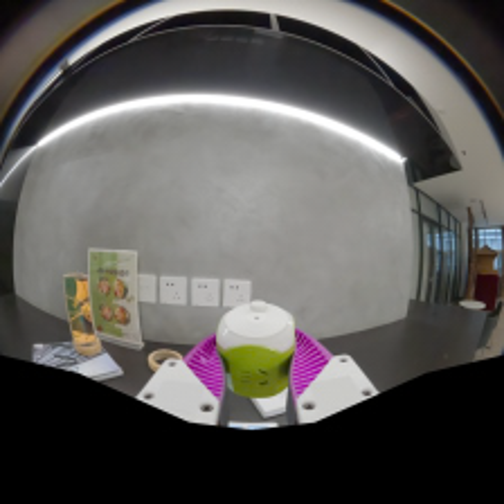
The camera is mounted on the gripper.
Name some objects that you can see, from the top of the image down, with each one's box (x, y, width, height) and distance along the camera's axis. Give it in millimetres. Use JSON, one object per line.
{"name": "white wall socket", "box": [137, 274, 21, 30], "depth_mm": 557}
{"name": "white wall socket", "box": [160, 277, 27, 29], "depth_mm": 575}
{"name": "white wall socket", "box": [191, 279, 29, 27], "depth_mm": 596}
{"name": "white wall socket", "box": [223, 279, 29, 29], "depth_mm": 616}
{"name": "tape roll", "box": [148, 349, 34, 22], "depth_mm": 434}

